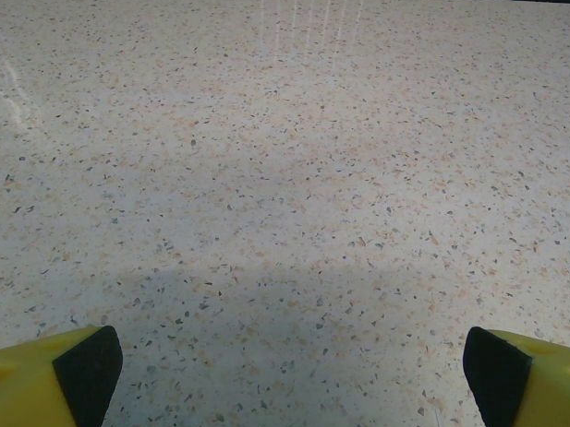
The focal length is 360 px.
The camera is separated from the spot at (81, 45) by 29 cm.
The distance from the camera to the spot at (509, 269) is 19 cm.
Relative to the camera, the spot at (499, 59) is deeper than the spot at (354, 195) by 11 cm.
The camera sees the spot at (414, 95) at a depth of 27 cm.
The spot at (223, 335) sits 16 cm from the camera.
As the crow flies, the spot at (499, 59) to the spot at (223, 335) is 33 cm.
